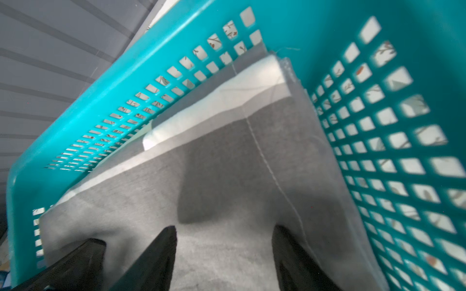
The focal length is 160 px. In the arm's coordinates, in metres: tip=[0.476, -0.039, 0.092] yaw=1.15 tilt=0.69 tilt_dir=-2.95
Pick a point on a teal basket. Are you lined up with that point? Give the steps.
Teal basket: pixel (377, 56)
Going straight down, the gripper lands at: (232, 233)
Gap right in the picture ~ 0.068 m
Gap up in the picture ~ 0.080 m
Picture right, in the arm's axes = (cos(yaw), sin(yaw)) = (cos(1.15), sin(1.15)) = (0.408, 0.913)
Picture up, in the arm's axes = (-sin(yaw), cos(yaw)) = (-0.913, 0.408)
Move = gap right * picture right + gap up * picture up = 0.068 * (0.408, 0.913) + 0.080 * (-0.913, 0.408) = (-0.045, 0.095) m
New position = tip + move = (0.476, -0.039) + (-0.045, 0.095) = (0.431, 0.056) m
Length of the move = sqrt((-0.045)**2 + 0.095**2) = 0.105 m
Lined up (within 0.02 m)? 0.105 >= 0.02, so no
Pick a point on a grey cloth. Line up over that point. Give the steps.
Grey cloth: pixel (256, 173)
Going straight down, the gripper lands at: (232, 233)
Gap right in the picture ~ 0.017 m
Gap up in the picture ~ 0.035 m
Picture right, in the arm's axes = (cos(yaw), sin(yaw)) = (cos(1.15), sin(1.15)) = (0.408, 0.913)
Picture up, in the arm's axes = (-sin(yaw), cos(yaw)) = (-0.913, 0.408)
Move = gap right * picture right + gap up * picture up = 0.017 * (0.408, 0.913) + 0.035 * (-0.913, 0.408) = (-0.025, 0.030) m
New position = tip + move = (0.476, -0.039) + (-0.025, 0.030) = (0.451, -0.009) m
Length of the move = sqrt((-0.025)**2 + 0.030**2) = 0.039 m
Already lined up (within 0.02 m)? 0.039 >= 0.02, so no
